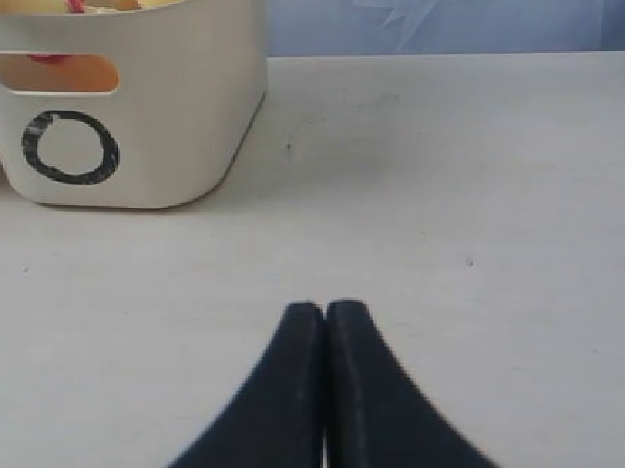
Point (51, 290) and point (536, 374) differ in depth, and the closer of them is point (536, 374).
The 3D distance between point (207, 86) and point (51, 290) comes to 16cm.
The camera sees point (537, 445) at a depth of 32cm.
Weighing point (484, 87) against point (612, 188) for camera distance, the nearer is point (612, 188).
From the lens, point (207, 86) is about 45cm away.
